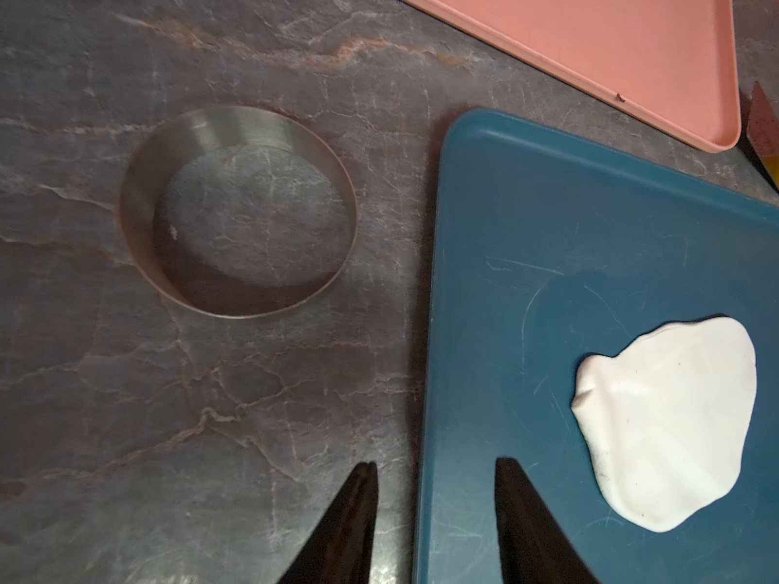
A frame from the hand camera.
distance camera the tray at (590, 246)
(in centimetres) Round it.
21 cm or so.

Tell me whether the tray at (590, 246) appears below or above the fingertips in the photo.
In the photo, the tray at (590, 246) is above the fingertips.

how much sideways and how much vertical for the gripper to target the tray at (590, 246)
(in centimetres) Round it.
Move 10 cm to the right and 2 cm up.

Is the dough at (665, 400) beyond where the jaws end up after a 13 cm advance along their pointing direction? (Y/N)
N

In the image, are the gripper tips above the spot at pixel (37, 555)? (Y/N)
Y.

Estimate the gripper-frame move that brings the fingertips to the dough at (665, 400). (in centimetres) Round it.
The hand-frame displacement from the fingertips to the dough at (665, 400) is 14 cm to the right, 6 cm down and 9 cm forward.

